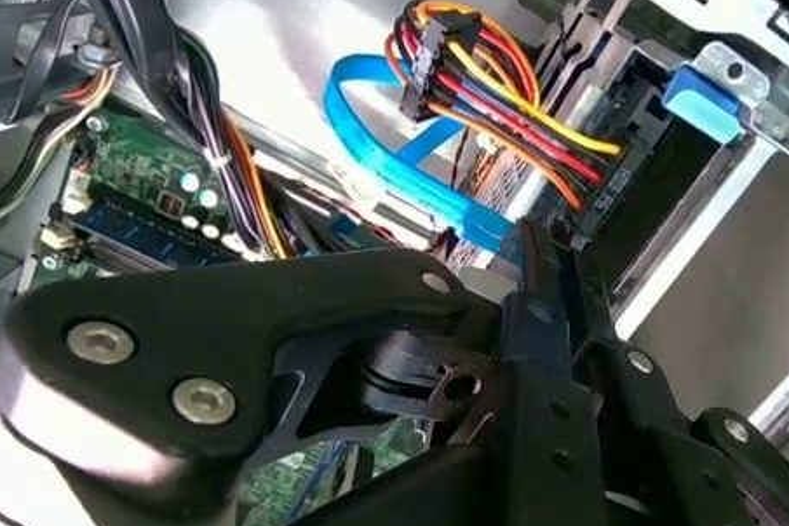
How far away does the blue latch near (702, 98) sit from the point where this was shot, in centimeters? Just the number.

14.2

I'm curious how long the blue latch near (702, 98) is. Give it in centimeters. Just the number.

1.8

